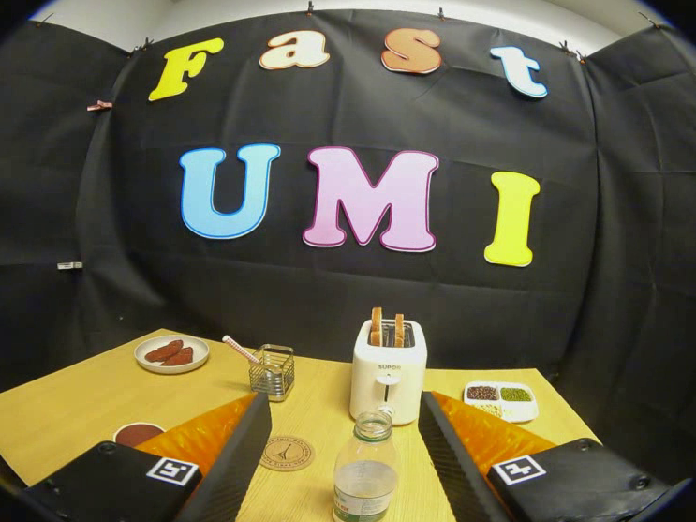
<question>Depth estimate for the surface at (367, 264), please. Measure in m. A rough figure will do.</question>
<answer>~0.79 m</answer>
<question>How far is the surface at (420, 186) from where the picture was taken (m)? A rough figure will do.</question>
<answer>~0.78 m</answer>
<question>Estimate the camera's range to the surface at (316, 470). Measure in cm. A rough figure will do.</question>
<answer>~31 cm</answer>
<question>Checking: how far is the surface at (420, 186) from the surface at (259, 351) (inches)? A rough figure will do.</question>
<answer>~24 in</answer>
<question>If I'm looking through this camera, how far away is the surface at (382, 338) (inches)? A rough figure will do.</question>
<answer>~22 in</answer>
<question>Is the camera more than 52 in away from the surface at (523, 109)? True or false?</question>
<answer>False</answer>
